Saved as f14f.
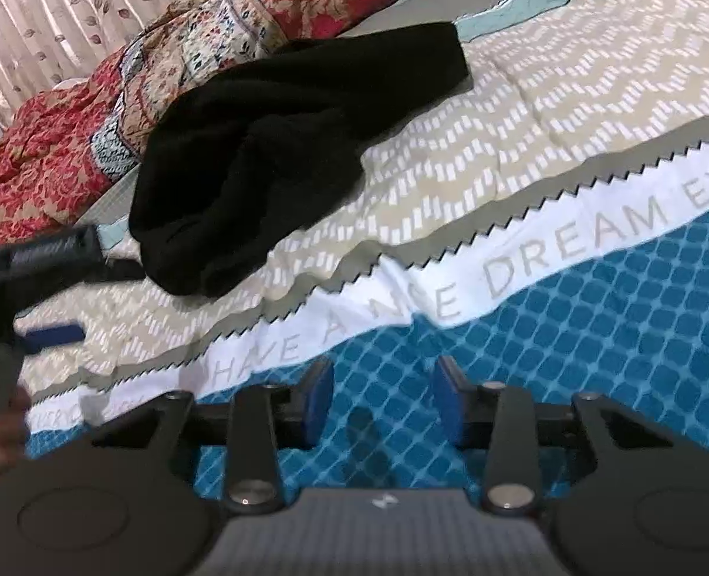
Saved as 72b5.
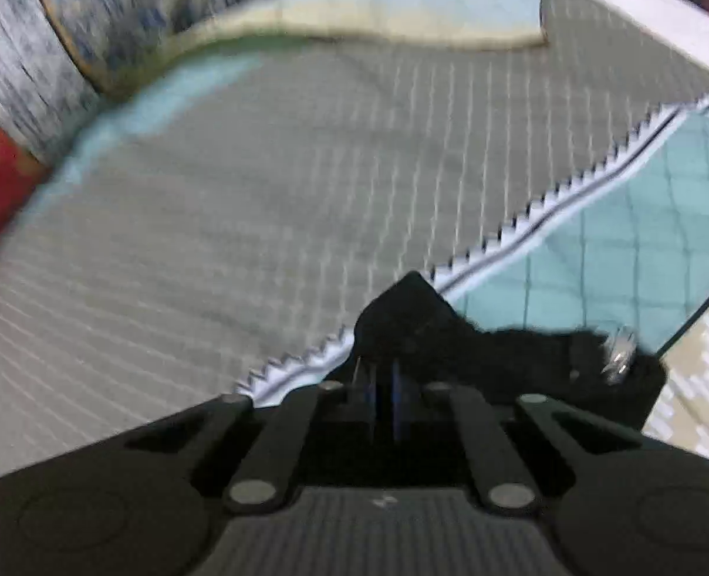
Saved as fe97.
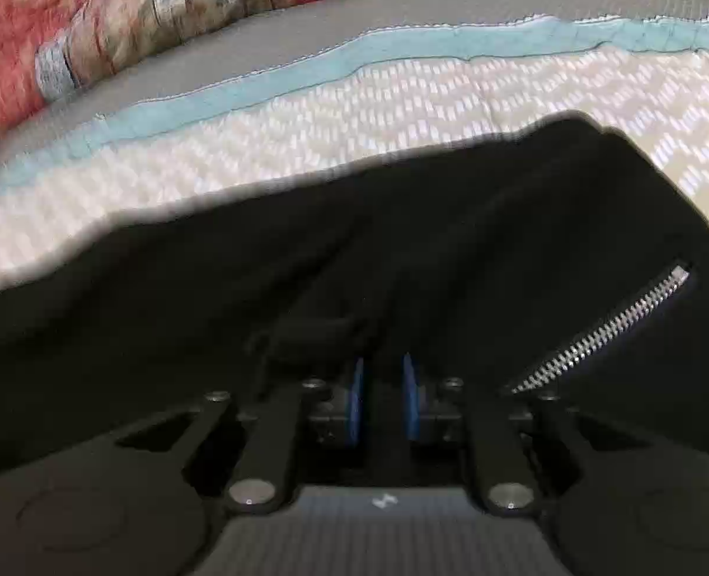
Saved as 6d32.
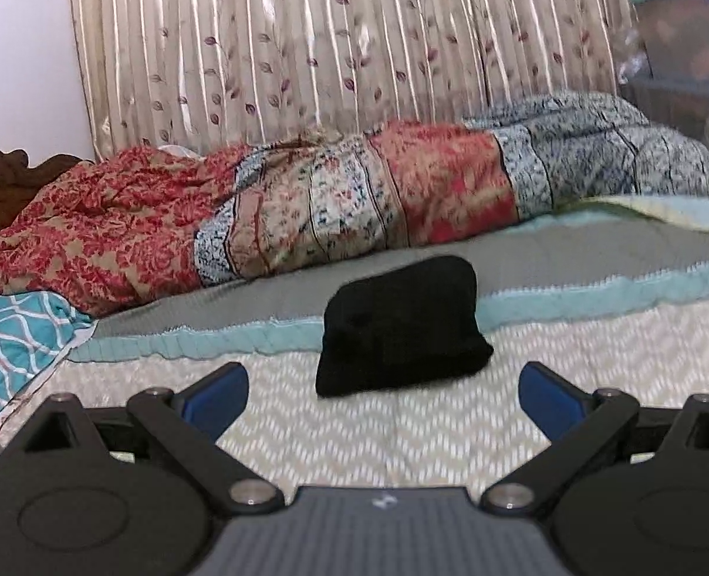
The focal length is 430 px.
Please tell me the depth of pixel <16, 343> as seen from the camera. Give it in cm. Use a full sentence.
As far as I can tell, pixel <16, 343> is 69.0 centimetres from the camera.
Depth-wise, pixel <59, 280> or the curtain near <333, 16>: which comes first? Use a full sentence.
For pixel <59, 280> versus the curtain near <333, 16>, closer to the camera is pixel <59, 280>.
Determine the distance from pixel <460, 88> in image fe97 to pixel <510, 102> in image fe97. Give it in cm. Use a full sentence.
Pixel <510, 102> in image fe97 lies at a distance from pixel <460, 88> in image fe97 of about 3.9 centimetres.
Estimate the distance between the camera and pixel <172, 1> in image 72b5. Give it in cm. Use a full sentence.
The distance from the camera to pixel <172, 1> in image 72b5 is 31.1 centimetres.
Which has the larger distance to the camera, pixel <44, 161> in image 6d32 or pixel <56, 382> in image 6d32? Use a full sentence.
Checking pixel <44, 161> in image 6d32 against pixel <56, 382> in image 6d32, the farther from the camera turns out to be pixel <44, 161> in image 6d32.
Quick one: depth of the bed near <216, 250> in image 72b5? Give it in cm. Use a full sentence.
The scene depth at the bed near <216, 250> in image 72b5 is 24.1 centimetres.
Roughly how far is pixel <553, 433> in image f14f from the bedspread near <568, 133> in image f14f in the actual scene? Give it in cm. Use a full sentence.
Measured point to point, pixel <553, 433> in image f14f and the bedspread near <568, 133> in image f14f are 20.4 centimetres apart.
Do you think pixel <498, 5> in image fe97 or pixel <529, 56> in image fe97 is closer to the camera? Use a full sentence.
Of pixel <498, 5> in image fe97 and pixel <529, 56> in image fe97, the camera is closer to pixel <529, 56> in image fe97.
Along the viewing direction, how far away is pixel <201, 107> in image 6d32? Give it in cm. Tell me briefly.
The scene depth at pixel <201, 107> in image 6d32 is 138.1 centimetres.
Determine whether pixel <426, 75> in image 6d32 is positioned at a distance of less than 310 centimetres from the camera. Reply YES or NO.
YES.
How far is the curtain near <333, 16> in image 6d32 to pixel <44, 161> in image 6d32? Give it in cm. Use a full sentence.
The vector from the curtain near <333, 16> in image 6d32 to pixel <44, 161> in image 6d32 has a length of 108.4 centimetres.
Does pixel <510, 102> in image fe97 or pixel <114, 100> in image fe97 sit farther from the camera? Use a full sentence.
Ranking pixel <510, 102> in image fe97 and pixel <114, 100> in image fe97 by depth, the farther comes out as pixel <114, 100> in image fe97.
